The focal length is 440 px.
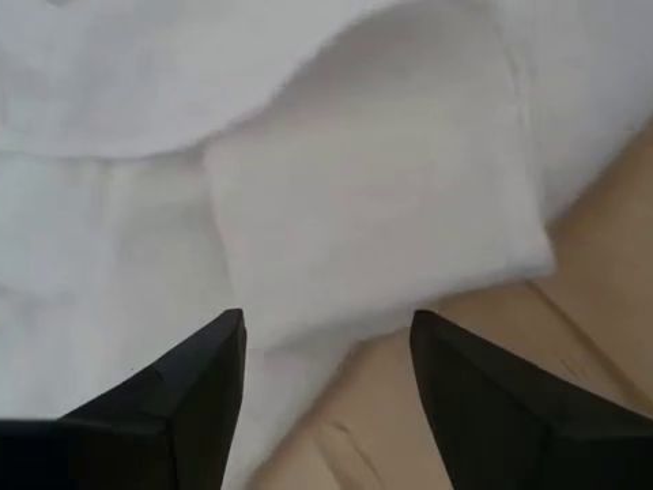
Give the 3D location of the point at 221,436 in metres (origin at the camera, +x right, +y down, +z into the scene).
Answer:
(-0.019, 0.034, 0.076)

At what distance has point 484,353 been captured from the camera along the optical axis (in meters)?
0.08

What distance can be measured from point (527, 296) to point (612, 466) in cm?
8.3

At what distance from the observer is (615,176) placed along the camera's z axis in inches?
4.77

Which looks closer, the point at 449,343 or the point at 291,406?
the point at 449,343

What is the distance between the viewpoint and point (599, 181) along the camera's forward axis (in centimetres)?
12.3

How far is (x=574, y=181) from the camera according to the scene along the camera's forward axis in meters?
0.12

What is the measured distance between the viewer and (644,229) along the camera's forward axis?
4.59 inches

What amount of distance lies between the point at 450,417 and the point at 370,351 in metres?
0.06

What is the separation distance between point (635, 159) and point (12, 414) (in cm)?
27.4

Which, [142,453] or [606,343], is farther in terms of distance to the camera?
[606,343]

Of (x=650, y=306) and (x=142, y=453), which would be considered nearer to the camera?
(x=142, y=453)

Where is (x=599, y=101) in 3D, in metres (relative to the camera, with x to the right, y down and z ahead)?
(0.069, -0.036, 0.118)

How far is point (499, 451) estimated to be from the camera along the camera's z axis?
0.07m

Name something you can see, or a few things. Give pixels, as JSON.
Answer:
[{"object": "shirt", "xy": [367, 191]}]

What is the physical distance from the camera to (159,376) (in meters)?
0.07

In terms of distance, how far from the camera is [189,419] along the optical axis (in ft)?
0.20
